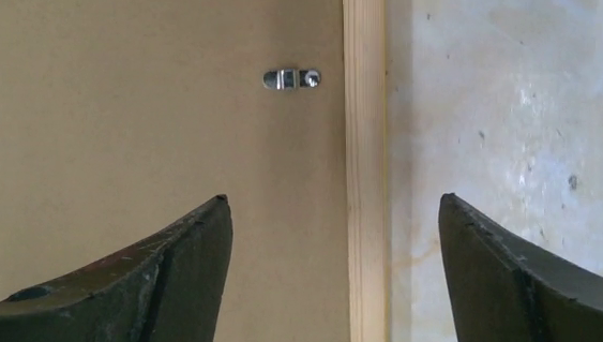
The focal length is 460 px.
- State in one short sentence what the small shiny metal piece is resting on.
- The small metal piece is on the brown board.
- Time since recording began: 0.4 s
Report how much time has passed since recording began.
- 0.4 s
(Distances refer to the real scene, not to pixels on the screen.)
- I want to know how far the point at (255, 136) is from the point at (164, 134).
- ~0.042 m.
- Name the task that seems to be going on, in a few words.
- Possibly handling a framed board; it's unclear.
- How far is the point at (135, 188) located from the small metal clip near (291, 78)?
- ~0.091 m.
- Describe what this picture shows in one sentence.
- Two dark gripper fingers are held over a brown board with a small shiny metal fitting and a pale wooden strip along its edge, beside a worn, speckled light surface.
